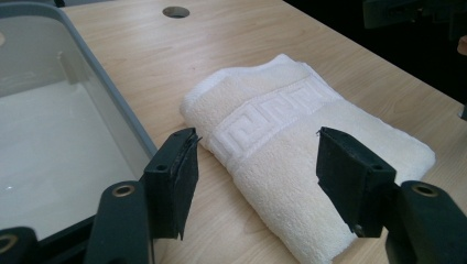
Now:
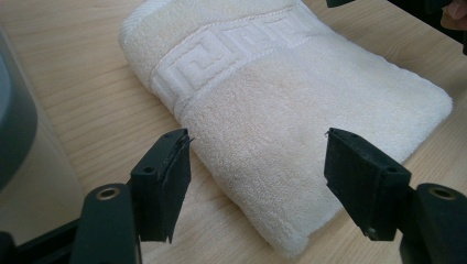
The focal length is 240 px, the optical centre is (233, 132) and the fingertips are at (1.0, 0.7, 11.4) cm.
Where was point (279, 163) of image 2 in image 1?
[309, 206]
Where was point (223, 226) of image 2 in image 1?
[265, 252]
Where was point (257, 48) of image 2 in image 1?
[285, 117]
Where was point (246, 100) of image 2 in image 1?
[282, 159]
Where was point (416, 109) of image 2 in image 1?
[406, 163]
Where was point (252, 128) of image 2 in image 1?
[288, 180]
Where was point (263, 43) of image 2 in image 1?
[289, 112]
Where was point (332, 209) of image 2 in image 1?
[347, 240]
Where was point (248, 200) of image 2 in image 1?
[288, 233]
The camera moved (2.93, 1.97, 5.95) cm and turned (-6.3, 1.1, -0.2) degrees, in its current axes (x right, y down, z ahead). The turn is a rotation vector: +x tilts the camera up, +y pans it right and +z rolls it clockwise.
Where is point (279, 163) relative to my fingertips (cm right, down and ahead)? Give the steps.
Same point in image 1: (309, 206)
Lens distortion: small
With the camera's turn undone = (309, 206) rotated by (6.3, -1.1, 0.2) degrees = (302, 178)
Shift in x = 302 - 279 = 23 px
Pixels from centre = 302 - 233 = 69 px
Depth = (focal length × move right - pixels from centre × move ahead) / shift = (240 × 2.93 - 69 × 5.95) / 23 = (703.2 - 410.55) / 23 = 292.65 / 23 = 12.7 cm
Right of the camera = (x - centre x) × depth / focal length = (279 - 233) × 12.7 / 240 = 2.4 cm
Down from the camera = (y - centre y) × depth / focal length = (163 - 132) × 12.7 / 240 = 1.6 cm
From the fingertips = (right, down, depth) - fingertips = (2.4, 1.6, 12.7) - (1.0, 0.7, 11.4) = (1.4, 0.9, 1.3) cm
Between the fingers? maybe
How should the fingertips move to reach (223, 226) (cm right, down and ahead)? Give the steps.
Same point in image 1: (265, 252)
Lens distortion: small
With the camera's turn undone = (265, 252) rotated by (6.3, -1.1, 0.2) degrees = (259, 220)
Shift in x = 259 - 223 = 36 px
Pixels from centre = 259 - 233 = 26 px
Depth = (focal length × move right - pixels from centre × move ahead) / shift = (240 × 2.93 - 26 × 5.95) / 36 = (703.2 - 154.7) / 36 = 548.5 / 36 = 15.2 cm
Right of the camera = (x - centre x) × depth / focal length = (223 - 233) × 15.2 / 240 = -0.6 cm
Down from the camera = (y - centre y) × depth / focal length = (226 - 132) × 15.2 / 240 = 6.0 cm
From the fingertips = (right, down, depth) - fingertips = (-0.6, 6.0, 15.2) - (1.0, 0.7, 11.4) = (-1.6, 5.3, 3.8) cm
Between the fingers? no
